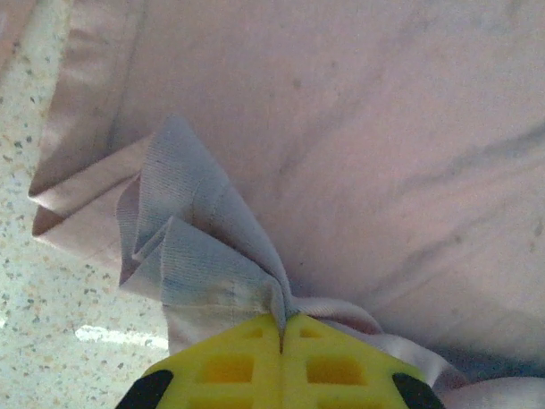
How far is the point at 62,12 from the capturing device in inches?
5.49

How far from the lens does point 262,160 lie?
0.18m

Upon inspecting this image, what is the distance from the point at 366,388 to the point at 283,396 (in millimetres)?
14

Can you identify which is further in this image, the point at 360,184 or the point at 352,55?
the point at 360,184

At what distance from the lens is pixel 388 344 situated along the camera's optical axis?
0.23 m

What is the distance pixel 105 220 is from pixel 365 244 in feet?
0.49

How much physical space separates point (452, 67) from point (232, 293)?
0.20m

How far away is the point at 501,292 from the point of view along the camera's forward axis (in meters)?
0.28

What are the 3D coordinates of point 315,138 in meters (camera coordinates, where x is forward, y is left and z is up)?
(0.190, -0.024, 0.036)

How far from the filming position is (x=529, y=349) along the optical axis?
31.1 centimetres

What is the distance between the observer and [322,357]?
6.9 centimetres

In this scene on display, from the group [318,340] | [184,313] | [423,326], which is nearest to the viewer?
[318,340]

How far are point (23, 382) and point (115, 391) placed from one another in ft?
0.14

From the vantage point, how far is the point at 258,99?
0.572 ft

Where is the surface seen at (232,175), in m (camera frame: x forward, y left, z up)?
(0.180, 0.020, 0.015)

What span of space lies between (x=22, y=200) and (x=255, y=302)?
12.3cm

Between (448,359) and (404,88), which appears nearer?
(404,88)

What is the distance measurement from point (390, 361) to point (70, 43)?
0.16 m

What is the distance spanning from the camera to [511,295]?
282 millimetres

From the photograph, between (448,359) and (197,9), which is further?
(448,359)

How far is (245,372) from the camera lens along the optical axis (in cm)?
7.1

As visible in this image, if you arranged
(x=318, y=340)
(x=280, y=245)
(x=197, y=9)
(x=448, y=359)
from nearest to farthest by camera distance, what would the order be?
1. (x=318, y=340)
2. (x=197, y=9)
3. (x=280, y=245)
4. (x=448, y=359)

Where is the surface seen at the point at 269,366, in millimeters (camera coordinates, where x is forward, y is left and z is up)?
(64, 1, -30)
